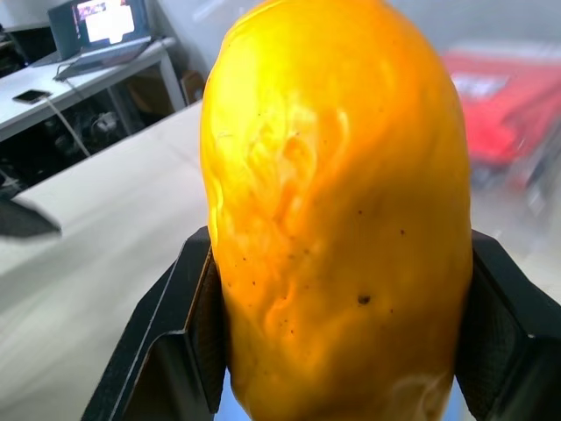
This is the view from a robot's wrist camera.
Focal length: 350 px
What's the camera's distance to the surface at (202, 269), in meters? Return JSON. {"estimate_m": 0.067}
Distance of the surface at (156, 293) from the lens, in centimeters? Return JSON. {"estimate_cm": 6.3}
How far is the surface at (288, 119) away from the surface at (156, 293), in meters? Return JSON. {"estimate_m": 0.039}
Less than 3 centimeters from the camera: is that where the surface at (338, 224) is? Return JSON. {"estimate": false}
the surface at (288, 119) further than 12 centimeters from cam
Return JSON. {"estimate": false}
